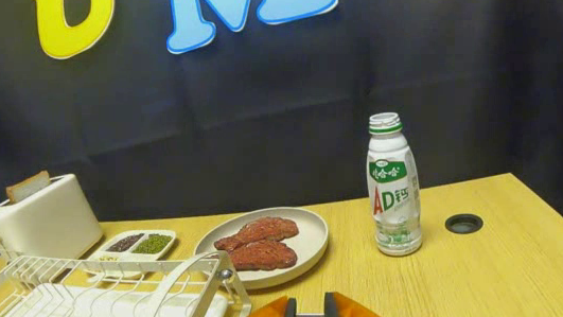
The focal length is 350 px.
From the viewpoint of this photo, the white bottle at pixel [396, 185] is 373 mm away.
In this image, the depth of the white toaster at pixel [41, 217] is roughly 497 mm.
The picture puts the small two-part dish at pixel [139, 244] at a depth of 578 mm.
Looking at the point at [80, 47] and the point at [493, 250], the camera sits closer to the point at [493, 250].
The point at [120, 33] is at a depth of 647 mm.
